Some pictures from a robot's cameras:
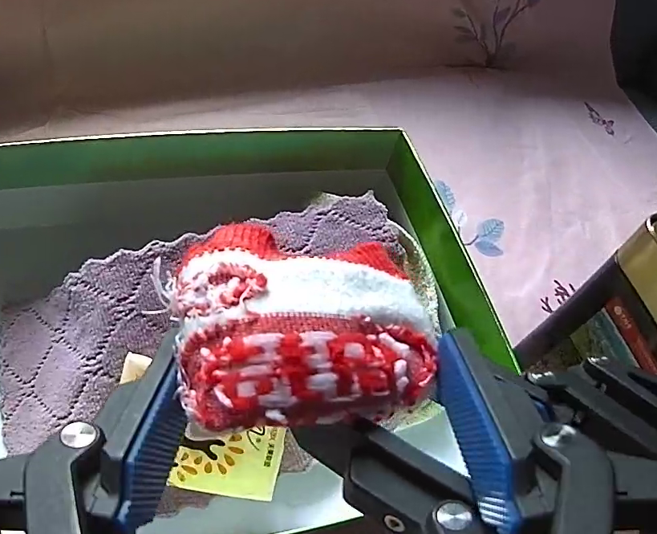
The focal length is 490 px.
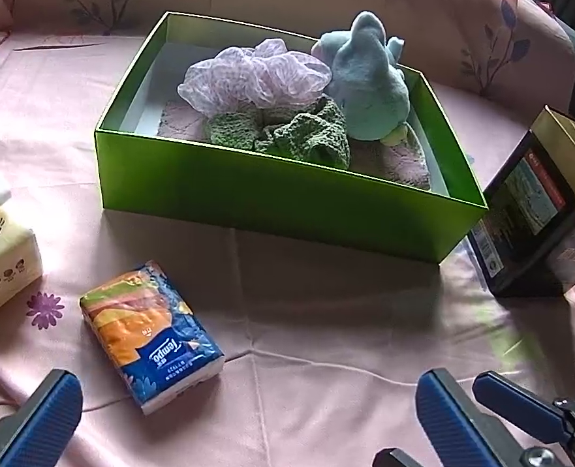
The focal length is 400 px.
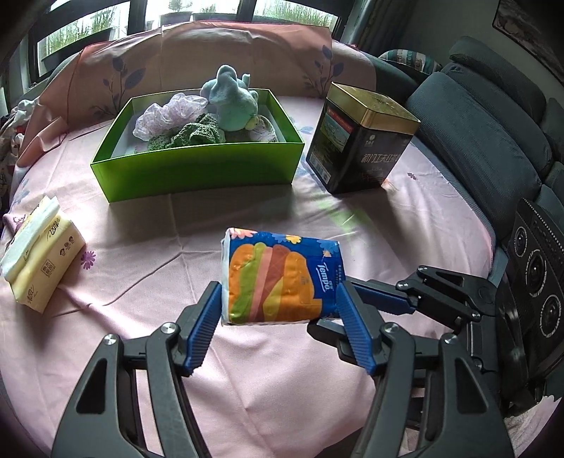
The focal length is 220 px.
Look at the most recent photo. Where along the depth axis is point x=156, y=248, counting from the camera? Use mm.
211
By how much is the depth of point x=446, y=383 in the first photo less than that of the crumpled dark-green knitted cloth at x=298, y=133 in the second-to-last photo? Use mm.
147
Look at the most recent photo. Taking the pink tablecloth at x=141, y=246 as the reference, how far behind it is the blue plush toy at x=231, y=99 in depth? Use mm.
54
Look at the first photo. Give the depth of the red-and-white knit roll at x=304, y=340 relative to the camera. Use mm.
98
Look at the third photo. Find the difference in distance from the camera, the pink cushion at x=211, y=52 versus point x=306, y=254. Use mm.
268
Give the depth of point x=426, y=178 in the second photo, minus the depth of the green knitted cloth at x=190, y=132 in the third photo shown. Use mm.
105
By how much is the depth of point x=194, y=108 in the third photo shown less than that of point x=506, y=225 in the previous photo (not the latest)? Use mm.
67
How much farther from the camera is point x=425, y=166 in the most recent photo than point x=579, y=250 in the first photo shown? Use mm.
146
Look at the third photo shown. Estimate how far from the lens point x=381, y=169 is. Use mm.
311
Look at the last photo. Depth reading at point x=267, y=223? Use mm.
260
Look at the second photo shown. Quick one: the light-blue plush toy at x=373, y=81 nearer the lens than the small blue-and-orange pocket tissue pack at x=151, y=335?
no
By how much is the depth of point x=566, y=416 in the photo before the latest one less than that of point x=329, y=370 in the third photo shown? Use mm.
28
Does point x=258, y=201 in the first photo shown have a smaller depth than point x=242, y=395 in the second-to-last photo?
no
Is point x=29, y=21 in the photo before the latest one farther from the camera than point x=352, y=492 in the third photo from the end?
yes
